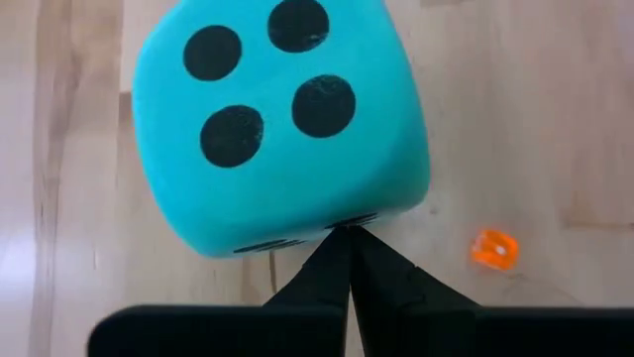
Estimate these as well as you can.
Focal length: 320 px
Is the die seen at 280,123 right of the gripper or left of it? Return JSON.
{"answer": "left"}
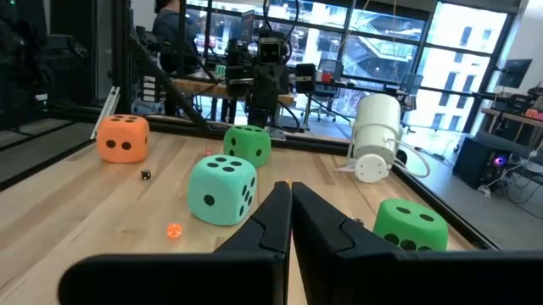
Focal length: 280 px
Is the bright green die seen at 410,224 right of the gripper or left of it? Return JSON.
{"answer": "right"}
